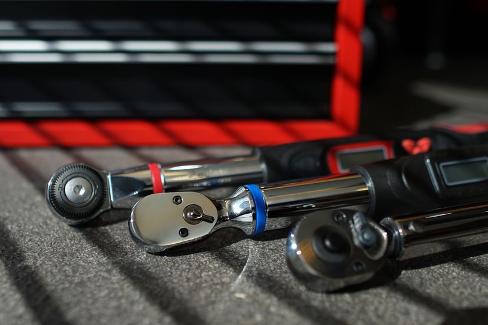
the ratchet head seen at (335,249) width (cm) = 4.1
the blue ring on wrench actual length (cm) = 2.8
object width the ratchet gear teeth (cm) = 3.6
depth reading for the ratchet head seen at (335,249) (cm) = 37.0
